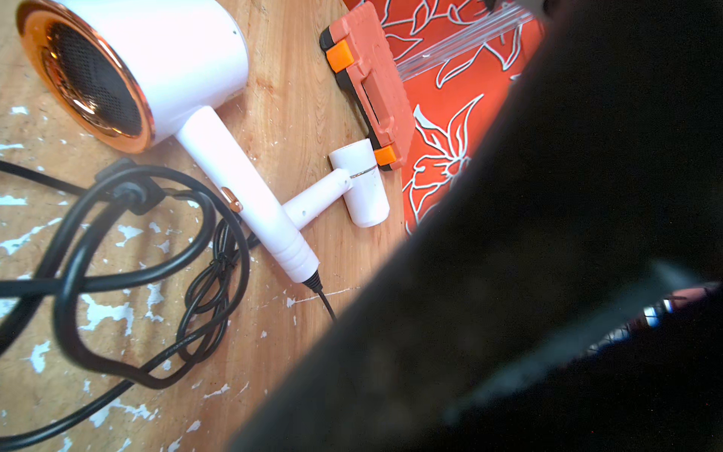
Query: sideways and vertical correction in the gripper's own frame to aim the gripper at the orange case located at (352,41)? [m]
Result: It's 0.005 metres left and 0.144 metres up.
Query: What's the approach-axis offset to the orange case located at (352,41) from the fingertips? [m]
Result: 0.406 metres more.
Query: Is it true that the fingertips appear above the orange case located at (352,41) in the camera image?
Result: No.
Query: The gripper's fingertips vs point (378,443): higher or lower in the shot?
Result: In the shot, the gripper's fingertips appear higher than point (378,443).
